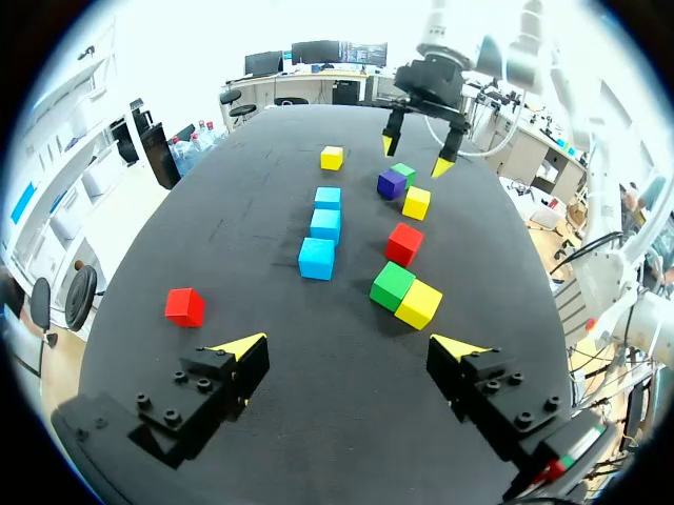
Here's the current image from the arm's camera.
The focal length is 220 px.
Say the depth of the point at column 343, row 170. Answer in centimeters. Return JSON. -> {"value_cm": 35.7}
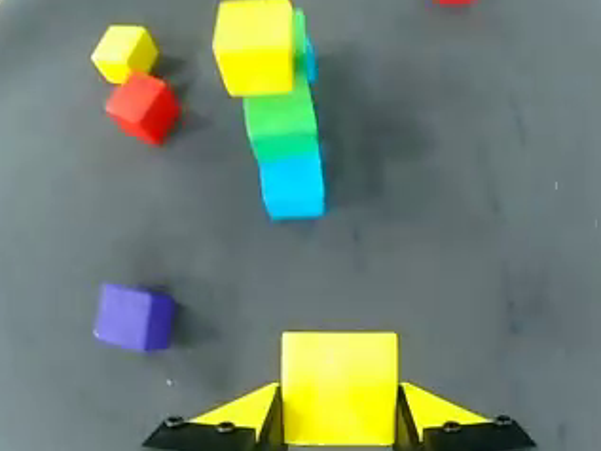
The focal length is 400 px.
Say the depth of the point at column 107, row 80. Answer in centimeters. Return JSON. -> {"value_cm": 25.8}
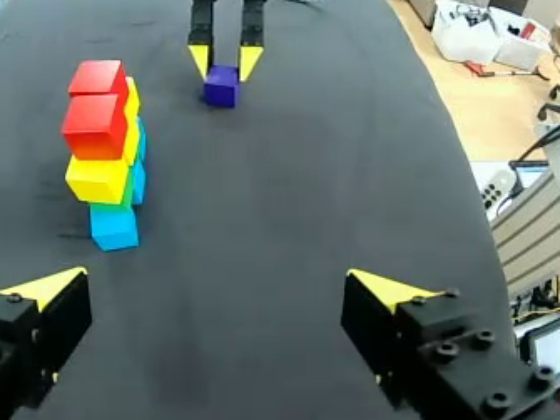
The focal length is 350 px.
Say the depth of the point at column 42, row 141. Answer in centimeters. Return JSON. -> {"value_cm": 29.6}
